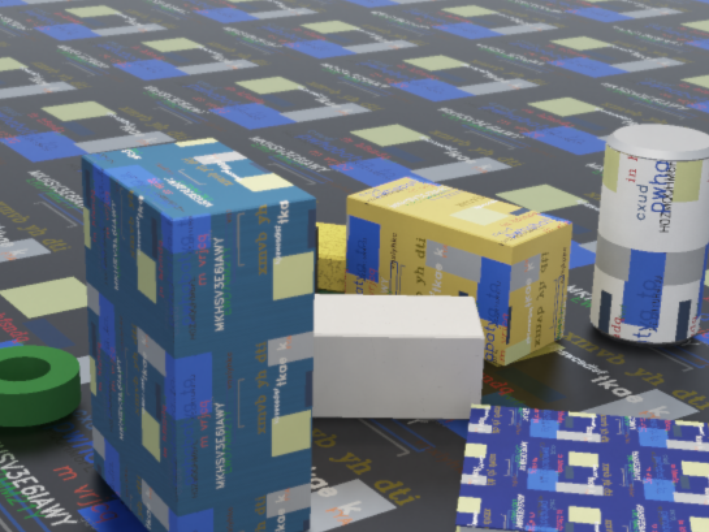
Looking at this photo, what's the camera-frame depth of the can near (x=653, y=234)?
0.883 meters

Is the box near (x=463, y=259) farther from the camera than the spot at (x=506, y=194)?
No

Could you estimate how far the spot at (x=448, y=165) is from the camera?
1.252 meters

